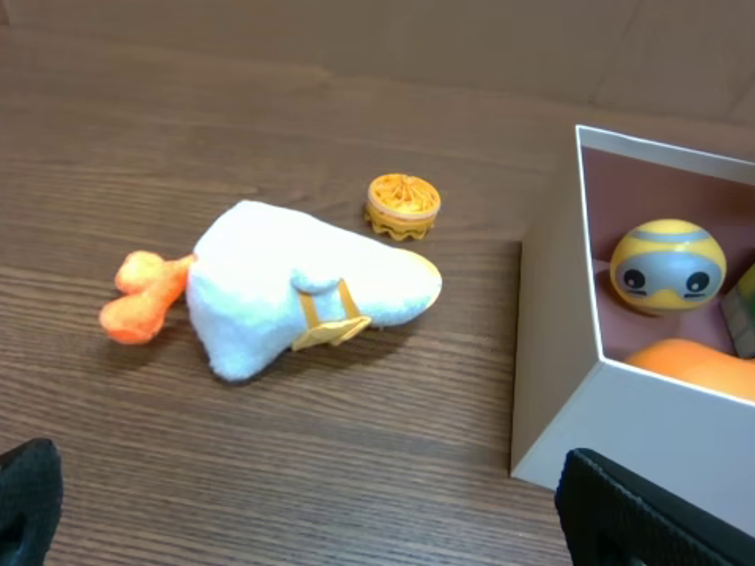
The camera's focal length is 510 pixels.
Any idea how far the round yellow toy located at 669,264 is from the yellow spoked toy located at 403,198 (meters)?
0.164
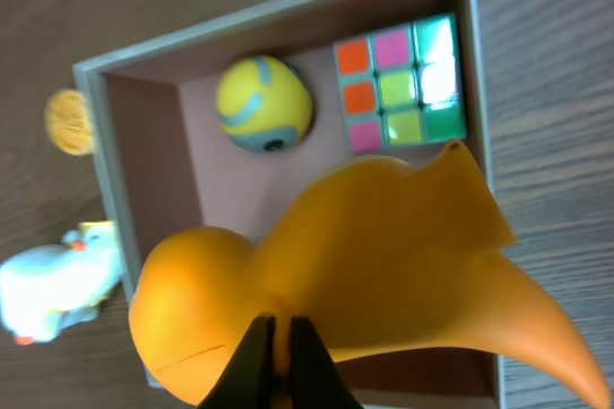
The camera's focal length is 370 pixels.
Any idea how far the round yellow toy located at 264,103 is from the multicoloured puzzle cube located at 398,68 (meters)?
0.073
